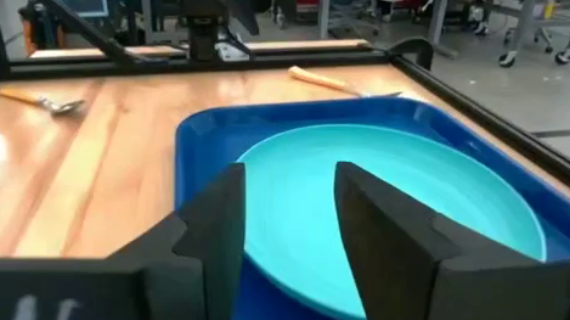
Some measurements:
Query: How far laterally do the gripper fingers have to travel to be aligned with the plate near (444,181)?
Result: Should be 17.6 cm right.
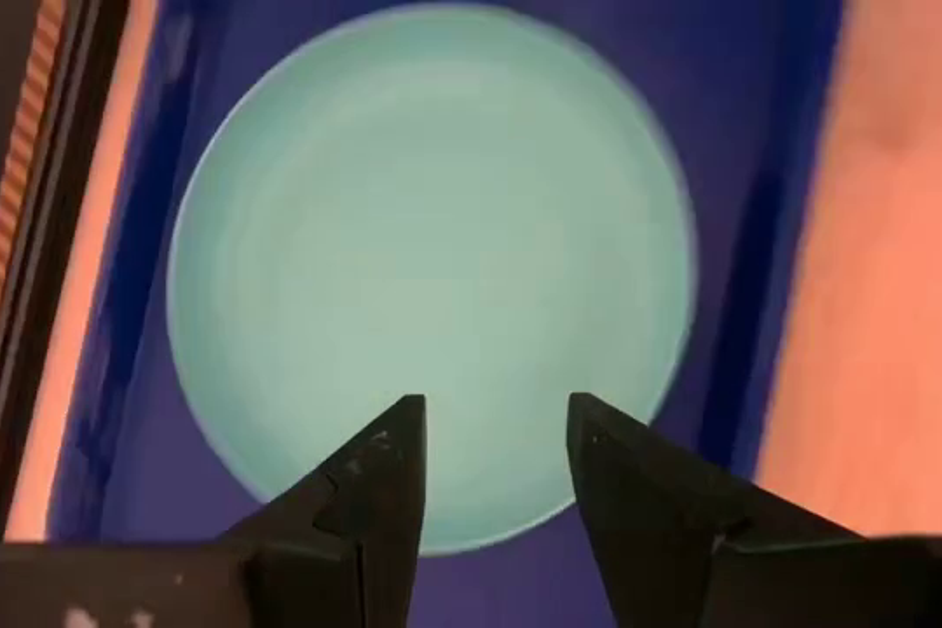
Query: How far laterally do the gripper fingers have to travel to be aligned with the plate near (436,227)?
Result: Should be 2.1 cm left.
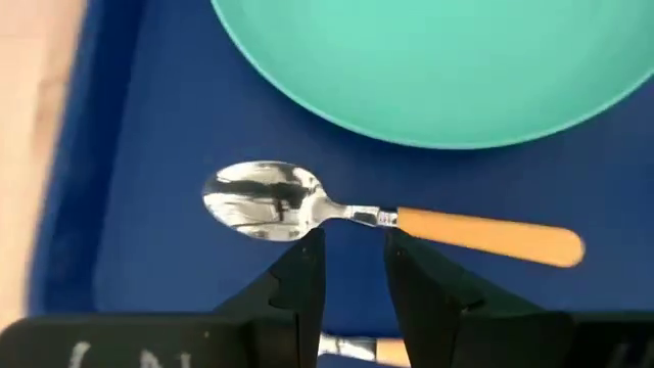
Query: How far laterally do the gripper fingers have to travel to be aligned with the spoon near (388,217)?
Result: Should be 2.1 cm right.
